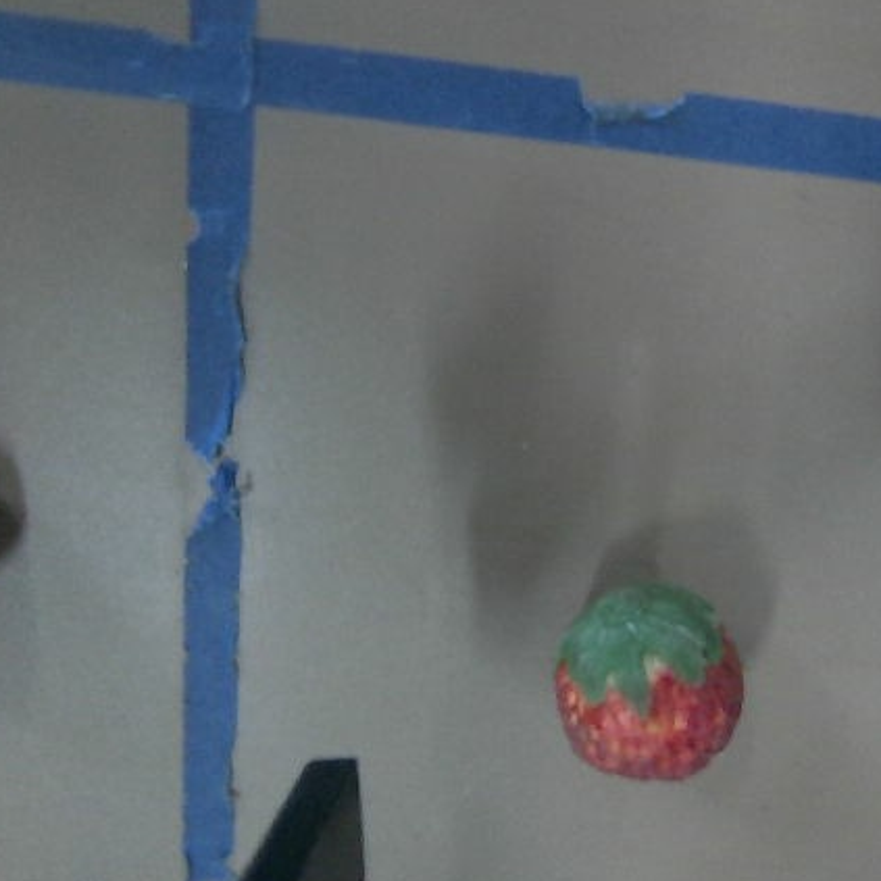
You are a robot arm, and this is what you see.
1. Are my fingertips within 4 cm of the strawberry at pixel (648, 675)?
yes
